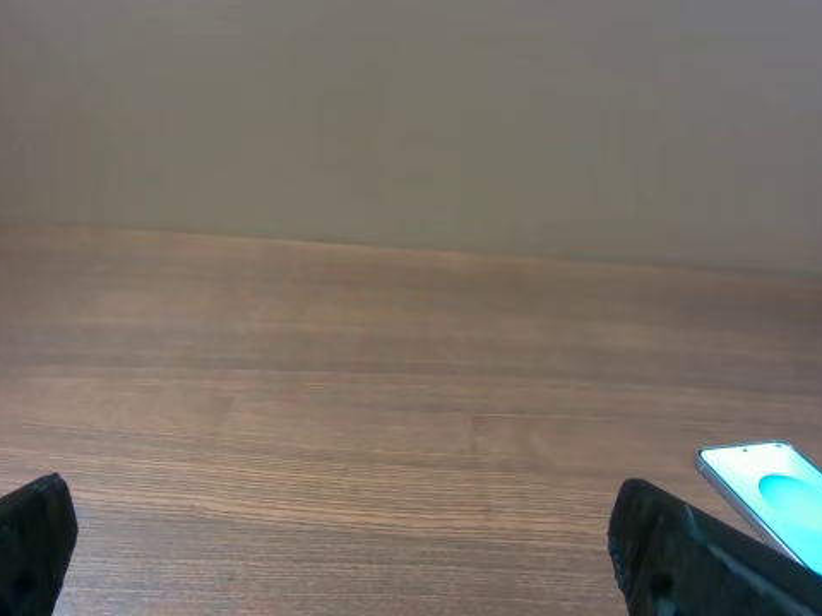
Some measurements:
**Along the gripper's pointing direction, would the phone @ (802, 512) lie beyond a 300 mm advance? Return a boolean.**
false

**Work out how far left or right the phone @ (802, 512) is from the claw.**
0.257 m to the right

